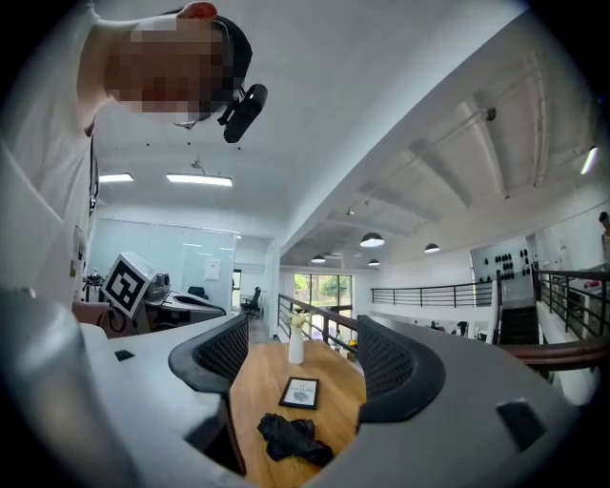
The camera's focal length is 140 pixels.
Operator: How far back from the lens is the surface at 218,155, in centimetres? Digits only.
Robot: 232.4
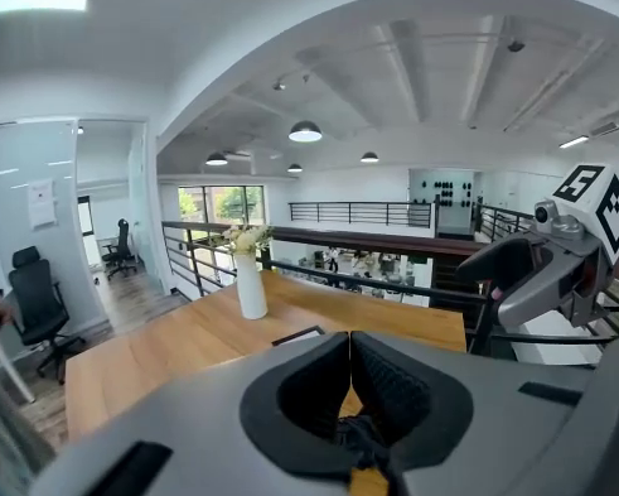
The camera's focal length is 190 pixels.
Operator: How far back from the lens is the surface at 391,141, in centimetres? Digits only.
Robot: 464.6
